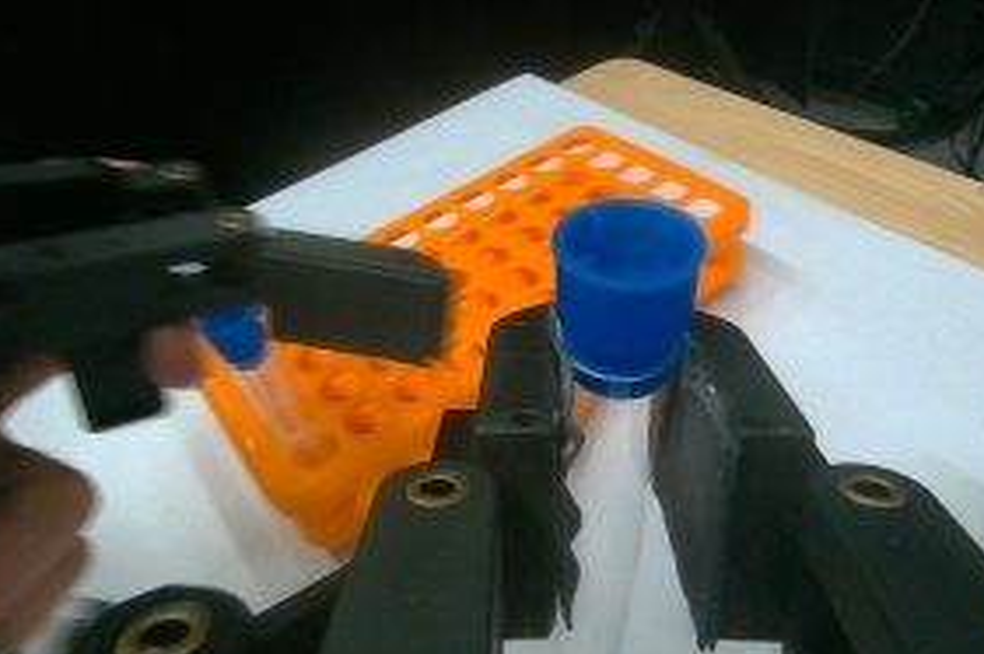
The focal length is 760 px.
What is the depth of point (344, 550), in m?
0.297
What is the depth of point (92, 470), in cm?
35.1
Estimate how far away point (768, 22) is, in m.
1.479
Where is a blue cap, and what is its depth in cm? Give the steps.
Location: (625, 239)
Edge pixels: (630, 201), (630, 396)
Apparent size = 396 - 201 = 195 px
Real size: about 1.9 cm
Distance from the camera = focal length * real size / apparent size = 760 * 1.9 / 195 = 7.4 cm
